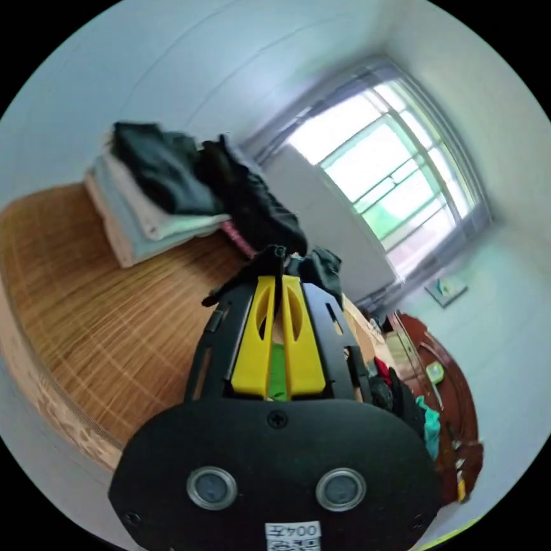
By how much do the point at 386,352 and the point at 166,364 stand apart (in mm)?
2042

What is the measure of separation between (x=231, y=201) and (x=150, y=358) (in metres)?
0.558

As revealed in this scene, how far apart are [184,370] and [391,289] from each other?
10.023ft

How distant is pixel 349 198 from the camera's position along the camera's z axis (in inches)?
89.39

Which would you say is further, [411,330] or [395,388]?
[411,330]

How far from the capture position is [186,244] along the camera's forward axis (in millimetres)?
530

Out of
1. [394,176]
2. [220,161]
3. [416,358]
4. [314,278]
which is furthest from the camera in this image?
[394,176]

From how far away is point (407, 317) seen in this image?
205.0 cm

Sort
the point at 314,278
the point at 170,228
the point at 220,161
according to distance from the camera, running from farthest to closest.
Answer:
the point at 314,278 > the point at 220,161 > the point at 170,228

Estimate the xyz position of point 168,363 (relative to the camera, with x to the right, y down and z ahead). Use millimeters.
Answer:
(-205, 166, 280)

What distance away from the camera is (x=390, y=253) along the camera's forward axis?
2.468 meters

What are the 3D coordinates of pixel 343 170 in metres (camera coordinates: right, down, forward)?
(0.944, -1.473, 2.158)

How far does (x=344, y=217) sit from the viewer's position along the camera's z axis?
7.471 feet

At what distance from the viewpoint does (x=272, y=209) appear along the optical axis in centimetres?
66.8

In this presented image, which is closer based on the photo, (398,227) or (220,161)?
(220,161)

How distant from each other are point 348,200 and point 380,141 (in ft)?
3.459

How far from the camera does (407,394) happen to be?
0.748m

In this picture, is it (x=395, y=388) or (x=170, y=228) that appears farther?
(x=395, y=388)

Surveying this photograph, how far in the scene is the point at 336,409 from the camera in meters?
0.046

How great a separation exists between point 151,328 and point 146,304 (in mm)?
56

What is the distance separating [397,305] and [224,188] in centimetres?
301.1

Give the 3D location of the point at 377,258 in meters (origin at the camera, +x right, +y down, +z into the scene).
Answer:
(1.530, -0.266, 2.417)

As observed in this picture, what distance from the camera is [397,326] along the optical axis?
6.534 ft
